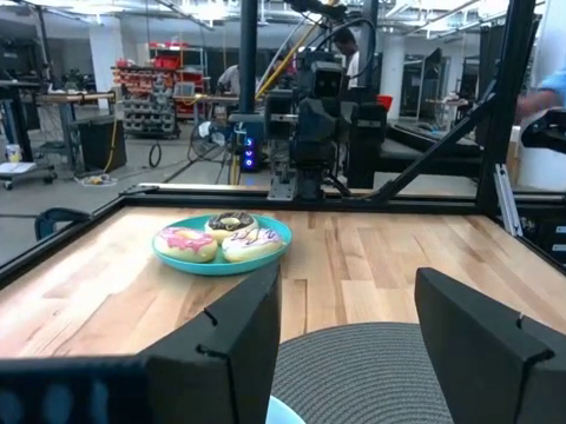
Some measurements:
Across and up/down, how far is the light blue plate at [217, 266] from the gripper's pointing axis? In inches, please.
To center the light blue plate at [217, 266] on the tool axis, the gripper moves 5.0 in to the left and 5.8 in down.
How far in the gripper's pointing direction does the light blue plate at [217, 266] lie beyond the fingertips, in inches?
Something like 11.4 in.
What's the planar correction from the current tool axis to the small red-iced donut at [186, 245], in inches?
The gripper should go 6.7 in to the left and 5.2 in down.
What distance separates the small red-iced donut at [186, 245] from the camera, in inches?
Roughly 17.9 in.
